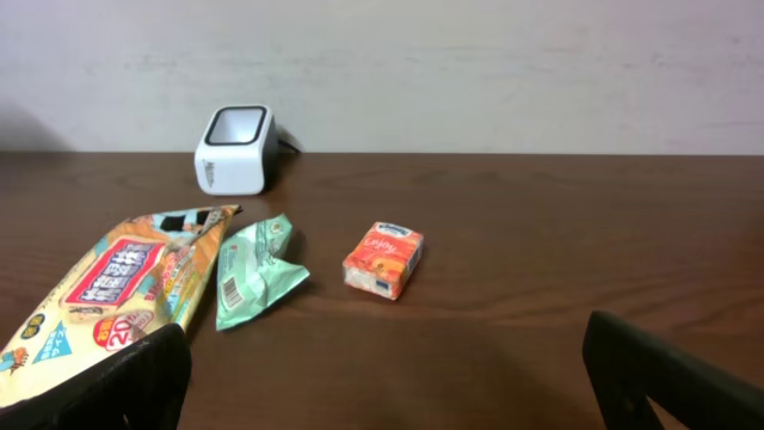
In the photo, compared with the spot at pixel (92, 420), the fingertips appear higher.
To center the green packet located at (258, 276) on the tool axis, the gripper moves 9.8 cm to the left and 10.4 cm down.
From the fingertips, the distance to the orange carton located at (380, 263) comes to 23.6 cm.
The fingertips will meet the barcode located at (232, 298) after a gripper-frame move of 11.8 cm to the left, 11.9 cm down and 18.1 cm forward.
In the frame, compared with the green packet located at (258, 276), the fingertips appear lower.
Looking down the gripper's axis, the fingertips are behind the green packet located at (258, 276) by 18.9 cm.
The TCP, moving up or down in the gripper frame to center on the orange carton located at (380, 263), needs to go 10.5 cm down.
